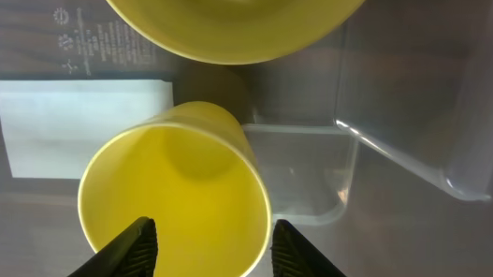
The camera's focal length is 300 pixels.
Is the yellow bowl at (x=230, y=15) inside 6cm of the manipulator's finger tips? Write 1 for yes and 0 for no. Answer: 0
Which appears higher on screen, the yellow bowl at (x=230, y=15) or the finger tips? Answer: the yellow bowl at (x=230, y=15)
